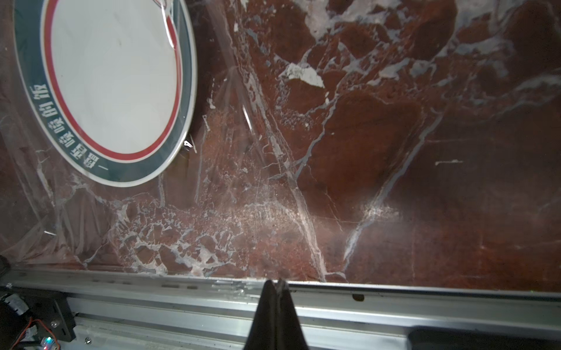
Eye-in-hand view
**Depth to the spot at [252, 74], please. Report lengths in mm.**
144 millimetres

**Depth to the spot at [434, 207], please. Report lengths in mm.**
130 millimetres

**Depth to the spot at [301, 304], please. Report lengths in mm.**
173 millimetres

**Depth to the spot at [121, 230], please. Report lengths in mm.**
215 millimetres

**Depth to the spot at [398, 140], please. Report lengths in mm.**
128 millimetres

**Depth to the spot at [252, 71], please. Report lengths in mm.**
143 millimetres

